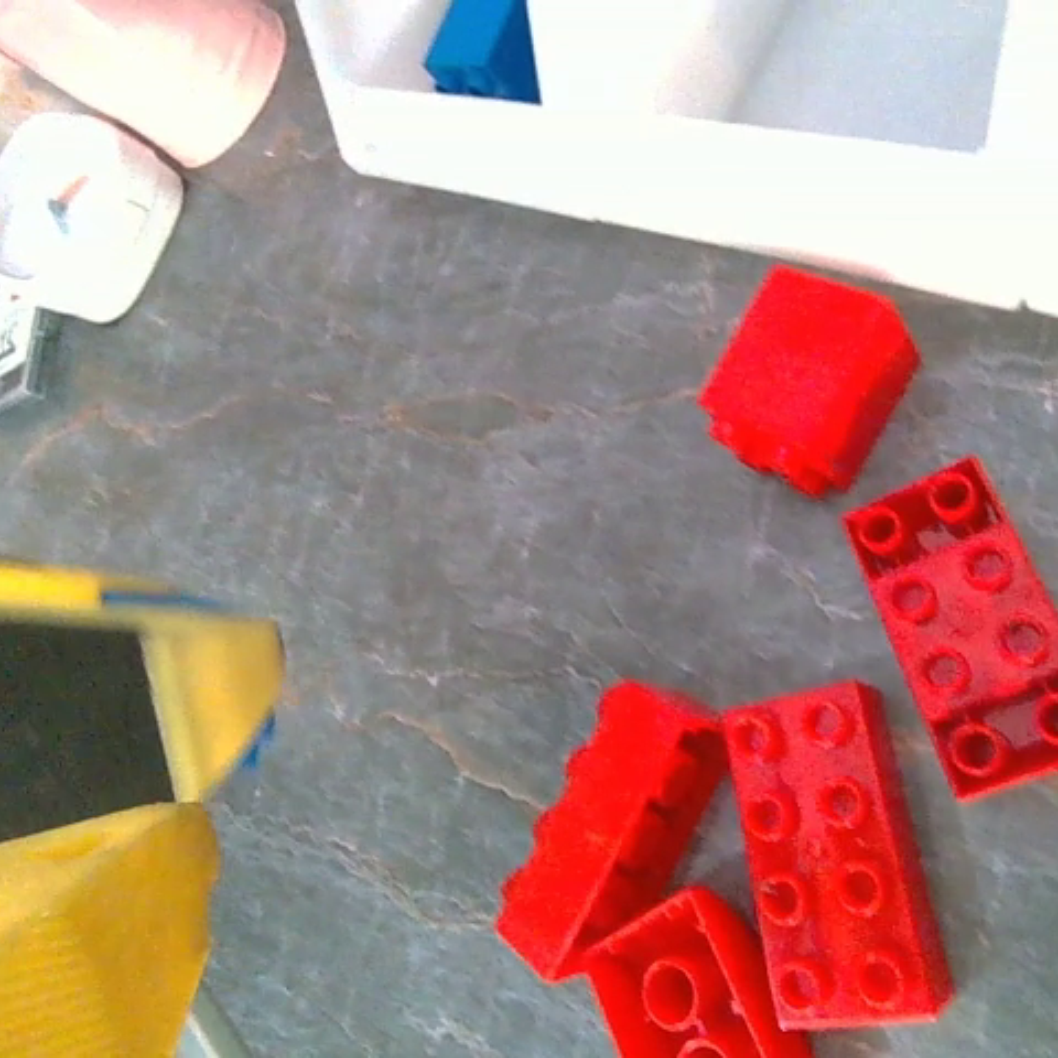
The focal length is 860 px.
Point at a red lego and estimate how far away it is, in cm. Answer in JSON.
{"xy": [803, 391], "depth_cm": 18.9}
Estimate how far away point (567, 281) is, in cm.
27.8
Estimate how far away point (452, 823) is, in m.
0.242
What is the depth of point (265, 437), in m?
0.335
